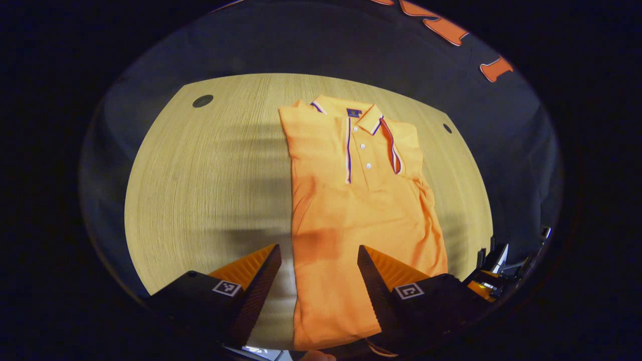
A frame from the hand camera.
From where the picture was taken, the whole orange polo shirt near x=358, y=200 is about 250 millimeters away.
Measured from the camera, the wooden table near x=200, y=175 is 212 millimeters away.
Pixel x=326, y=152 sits 272 millimeters from the camera.
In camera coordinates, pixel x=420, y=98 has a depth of 464 millimeters.
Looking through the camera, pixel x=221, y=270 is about 86 millimeters away.
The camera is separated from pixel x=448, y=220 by 294 millimeters.
